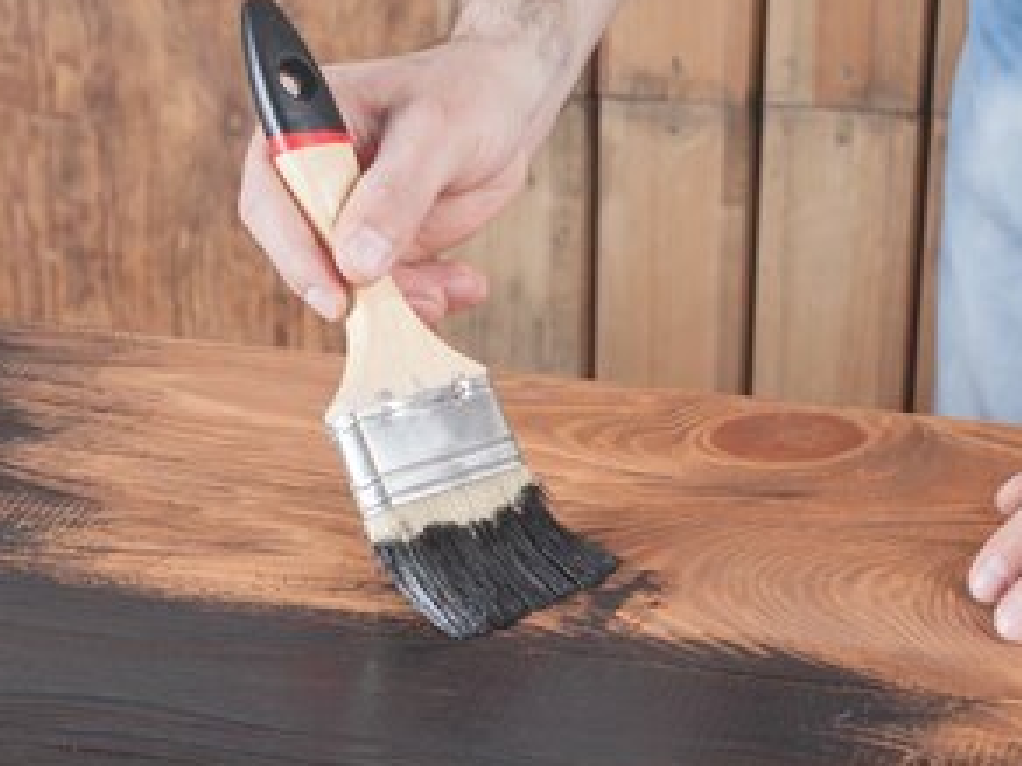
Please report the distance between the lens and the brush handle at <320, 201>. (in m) Close to 1.367m.
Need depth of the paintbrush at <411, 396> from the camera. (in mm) Approximately 1331mm.
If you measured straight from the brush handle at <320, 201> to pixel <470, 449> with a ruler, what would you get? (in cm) Close to 11.1cm.
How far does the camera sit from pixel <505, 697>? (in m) It's 1.235m away.
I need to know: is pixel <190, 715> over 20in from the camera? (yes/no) Yes.
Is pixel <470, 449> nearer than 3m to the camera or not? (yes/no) Yes.
